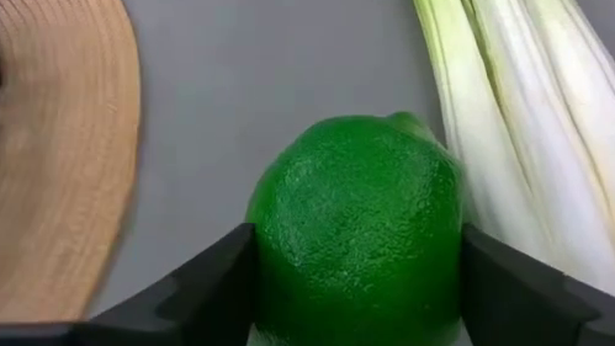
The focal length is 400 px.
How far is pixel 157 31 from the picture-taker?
0.657 feet

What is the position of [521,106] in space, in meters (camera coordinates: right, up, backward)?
(0.068, 0.021, -0.124)

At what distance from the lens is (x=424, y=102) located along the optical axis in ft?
0.559

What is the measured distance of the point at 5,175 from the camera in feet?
0.581

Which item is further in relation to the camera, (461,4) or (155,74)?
(155,74)

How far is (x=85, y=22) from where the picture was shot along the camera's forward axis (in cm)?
20.5

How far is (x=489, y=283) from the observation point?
0.082 m

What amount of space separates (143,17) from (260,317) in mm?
172

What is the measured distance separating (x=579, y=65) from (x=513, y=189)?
0.152 ft

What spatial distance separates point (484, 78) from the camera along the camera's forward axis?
136 mm

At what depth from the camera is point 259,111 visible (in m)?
0.177

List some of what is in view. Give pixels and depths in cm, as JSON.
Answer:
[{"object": "round green pepper", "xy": [358, 243], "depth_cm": 9.0}]

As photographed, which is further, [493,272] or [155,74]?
[155,74]

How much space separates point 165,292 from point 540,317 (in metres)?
0.064

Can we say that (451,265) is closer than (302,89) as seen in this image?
Yes

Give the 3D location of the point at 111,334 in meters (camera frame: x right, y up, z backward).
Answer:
(-0.021, -0.018, -0.044)

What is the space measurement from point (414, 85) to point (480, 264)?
0.347 ft

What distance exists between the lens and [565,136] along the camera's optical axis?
0.375ft
